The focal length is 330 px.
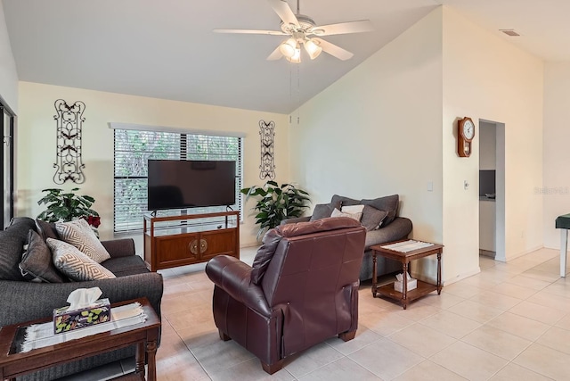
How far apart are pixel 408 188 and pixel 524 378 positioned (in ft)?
8.41

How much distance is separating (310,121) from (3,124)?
14.3 feet

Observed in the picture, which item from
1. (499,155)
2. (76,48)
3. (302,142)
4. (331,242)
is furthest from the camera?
(302,142)

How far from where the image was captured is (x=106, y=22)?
3490 mm

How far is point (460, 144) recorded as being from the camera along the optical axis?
415 cm

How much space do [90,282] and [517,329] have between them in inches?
135

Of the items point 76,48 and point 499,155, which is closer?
point 76,48

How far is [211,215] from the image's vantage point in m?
4.74

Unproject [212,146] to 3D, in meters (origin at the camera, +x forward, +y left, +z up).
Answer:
(5.74, 1.26, 0.76)

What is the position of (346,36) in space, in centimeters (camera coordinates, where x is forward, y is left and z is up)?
(425, -78, 198)

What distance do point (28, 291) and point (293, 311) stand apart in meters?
1.60

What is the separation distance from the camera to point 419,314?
328 centimetres

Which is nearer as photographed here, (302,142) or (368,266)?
(368,266)

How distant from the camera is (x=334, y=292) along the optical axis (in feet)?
8.32

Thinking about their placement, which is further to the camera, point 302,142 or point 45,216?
point 302,142

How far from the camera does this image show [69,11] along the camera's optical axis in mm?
3289

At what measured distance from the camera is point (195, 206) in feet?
16.4

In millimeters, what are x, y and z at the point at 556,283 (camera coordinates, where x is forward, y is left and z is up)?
(4125, -3374, -1152)

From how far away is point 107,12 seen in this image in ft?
11.1

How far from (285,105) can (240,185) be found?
66.9 inches

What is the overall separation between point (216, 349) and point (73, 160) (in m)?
3.47

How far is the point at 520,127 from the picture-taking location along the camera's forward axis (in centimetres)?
530

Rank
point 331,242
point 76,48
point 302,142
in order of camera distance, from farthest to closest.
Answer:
1. point 302,142
2. point 76,48
3. point 331,242
